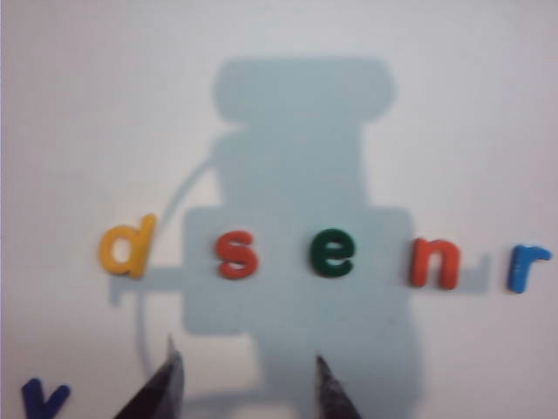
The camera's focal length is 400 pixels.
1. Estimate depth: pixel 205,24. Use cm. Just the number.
19
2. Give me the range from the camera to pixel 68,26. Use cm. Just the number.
19
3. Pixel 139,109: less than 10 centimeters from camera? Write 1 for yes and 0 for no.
0
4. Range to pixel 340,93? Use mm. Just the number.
194
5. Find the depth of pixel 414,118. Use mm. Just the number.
194
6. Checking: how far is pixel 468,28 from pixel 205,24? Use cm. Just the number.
13
